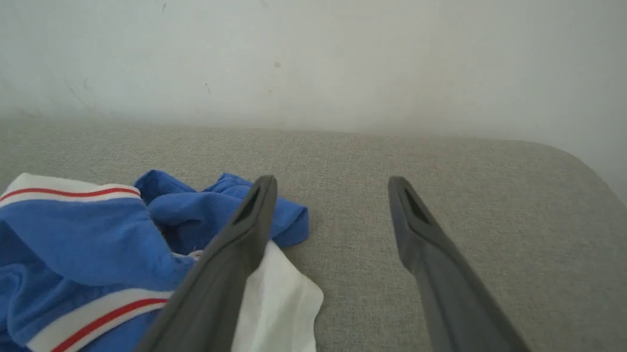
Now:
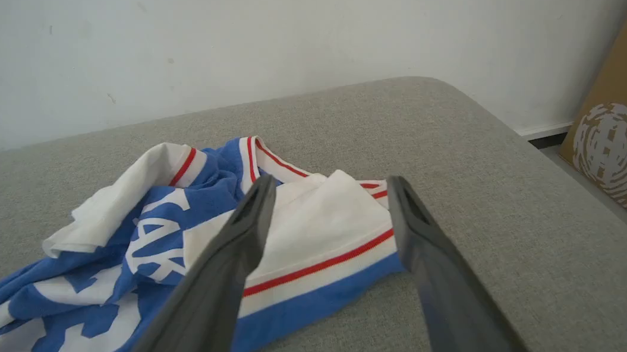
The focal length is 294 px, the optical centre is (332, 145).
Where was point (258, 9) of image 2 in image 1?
[388, 30]
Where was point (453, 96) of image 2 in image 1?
[607, 201]
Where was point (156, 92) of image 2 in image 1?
[253, 92]
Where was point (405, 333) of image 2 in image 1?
out of view
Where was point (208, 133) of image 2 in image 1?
[311, 179]
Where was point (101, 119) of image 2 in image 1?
[193, 104]
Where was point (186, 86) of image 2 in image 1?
[284, 92]
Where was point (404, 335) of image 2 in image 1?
out of view
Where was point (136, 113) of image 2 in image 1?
[227, 107]
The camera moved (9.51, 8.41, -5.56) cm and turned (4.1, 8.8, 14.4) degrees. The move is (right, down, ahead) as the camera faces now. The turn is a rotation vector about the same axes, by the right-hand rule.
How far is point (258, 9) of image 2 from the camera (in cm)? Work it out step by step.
Match in image 1: (388, 30)
Lens distortion: small
With the camera's turn undone = (388, 30) rotated by (-4.1, -8.8, -14.4) degrees = (315, 50)
Disparity in x = 315 − 258 = 57 px
Pixels from centre = 315 − 332 = -17 px
Depth = (focal length × move right − pixels from centre × move ahead) / disparity = (294 × 9.51 − (-17) × (-5.56)) / 57 = (2795.94 − 94.52) / 57 = 2701.42 / 57 = 47.4 cm
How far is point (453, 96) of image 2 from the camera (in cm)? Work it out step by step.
Match in image 1: (607, 201)
Lens distortion: too large to triangulate
Depth by eye ≈ 41.7 cm
